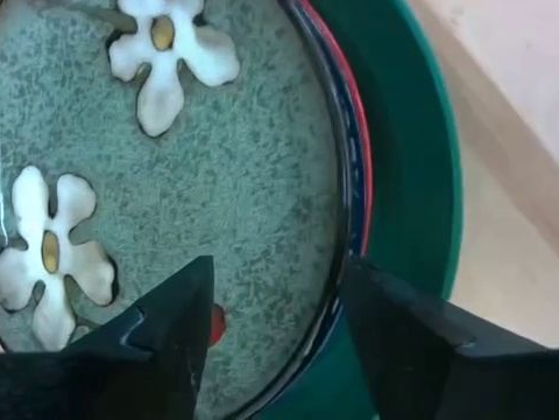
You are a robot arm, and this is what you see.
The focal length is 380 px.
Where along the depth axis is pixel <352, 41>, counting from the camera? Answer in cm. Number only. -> 12.8
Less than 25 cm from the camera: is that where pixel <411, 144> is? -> Yes.
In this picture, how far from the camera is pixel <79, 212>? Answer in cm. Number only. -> 17.6
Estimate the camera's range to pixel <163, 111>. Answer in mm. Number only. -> 154
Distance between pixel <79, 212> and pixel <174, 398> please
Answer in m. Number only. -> 0.136
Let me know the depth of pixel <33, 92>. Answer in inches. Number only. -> 6.9
